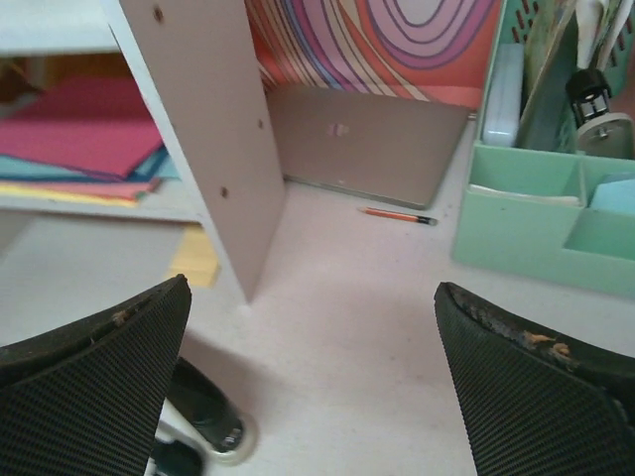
**State the lateral offset of the mint-green organizer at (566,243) with respect to the gripper tips.**
right: 8.2 inches

**How far in front of the end effector tip, along its axis, is the mint-green organizer?**
~5.0 inches

**which closer to fingertip, the pencil or the bookshelf at (208,108)**
the bookshelf

